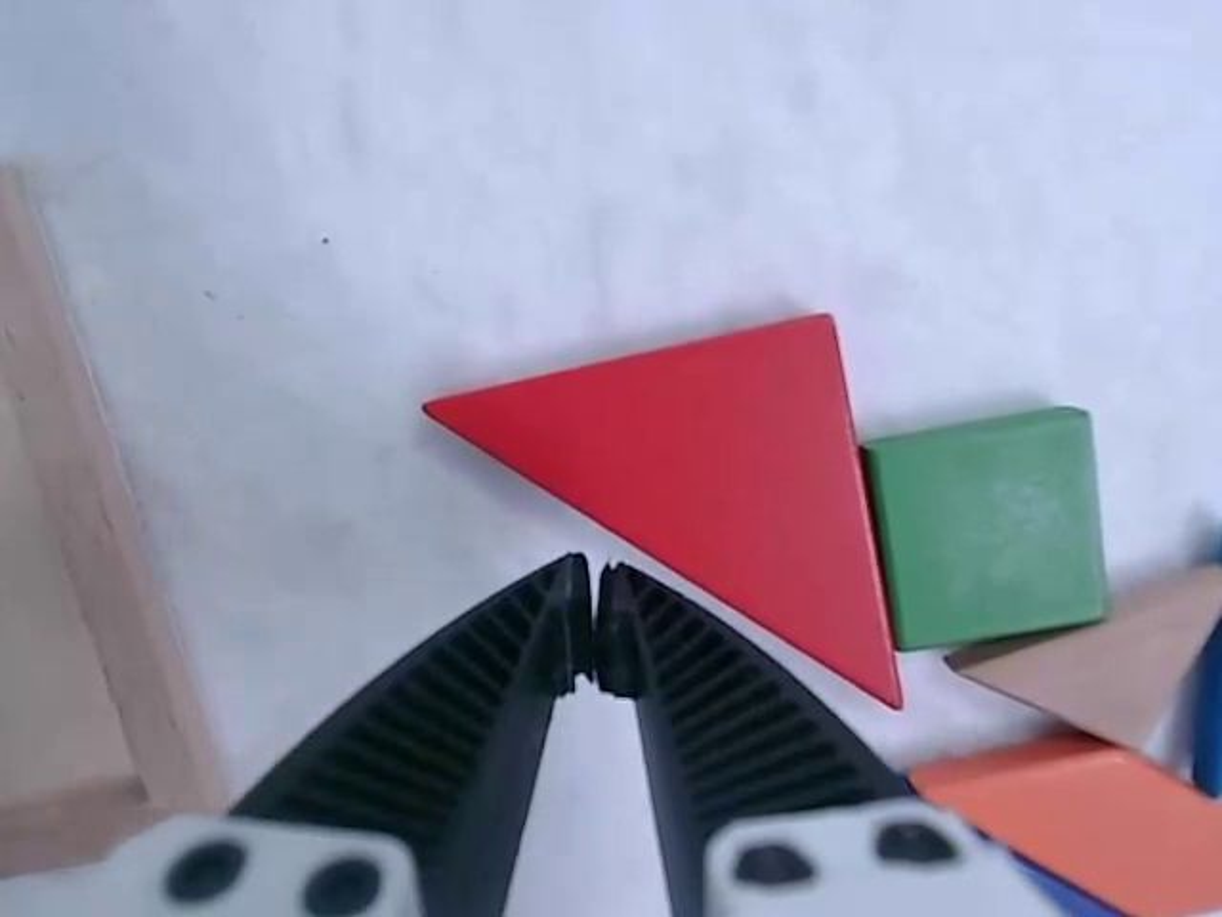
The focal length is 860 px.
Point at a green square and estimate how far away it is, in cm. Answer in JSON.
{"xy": [988, 526], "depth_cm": 15.0}
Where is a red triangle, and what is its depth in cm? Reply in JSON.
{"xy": [707, 480], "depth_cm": 15.2}
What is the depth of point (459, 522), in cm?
16.3
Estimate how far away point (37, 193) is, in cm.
15.7
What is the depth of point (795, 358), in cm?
14.8
